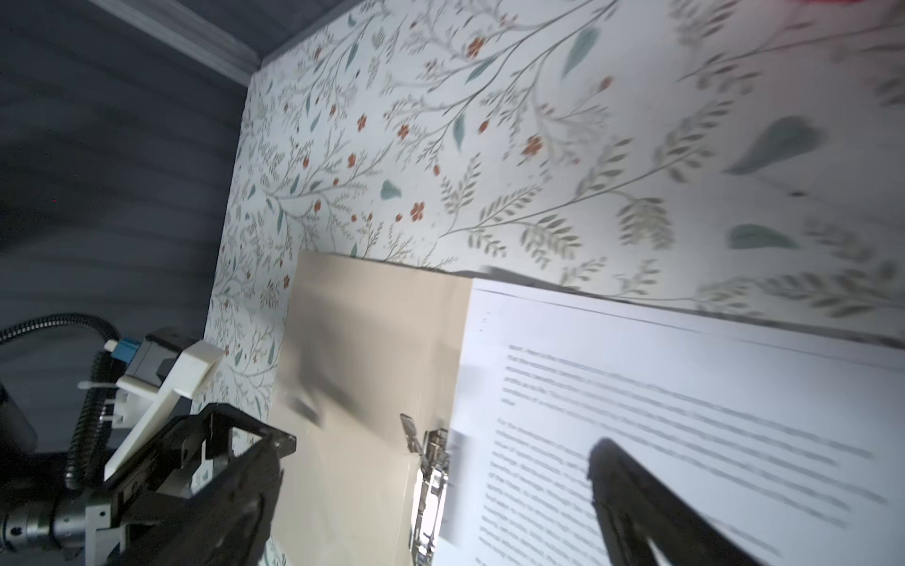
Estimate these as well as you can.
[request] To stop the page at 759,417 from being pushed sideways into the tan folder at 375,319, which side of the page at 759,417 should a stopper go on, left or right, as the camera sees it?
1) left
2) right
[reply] 1) left
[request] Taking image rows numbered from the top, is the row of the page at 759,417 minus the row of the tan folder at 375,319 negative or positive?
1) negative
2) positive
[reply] 2) positive
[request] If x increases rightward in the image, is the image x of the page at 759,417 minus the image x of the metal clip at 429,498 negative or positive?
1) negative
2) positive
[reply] 2) positive
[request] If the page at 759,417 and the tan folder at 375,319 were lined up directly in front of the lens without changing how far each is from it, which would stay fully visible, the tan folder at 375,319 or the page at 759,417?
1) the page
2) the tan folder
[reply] 1) the page
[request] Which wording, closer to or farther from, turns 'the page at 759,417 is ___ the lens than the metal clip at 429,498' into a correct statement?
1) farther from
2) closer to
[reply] 2) closer to
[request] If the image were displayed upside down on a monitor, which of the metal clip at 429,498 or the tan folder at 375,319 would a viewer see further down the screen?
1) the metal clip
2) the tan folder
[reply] 2) the tan folder
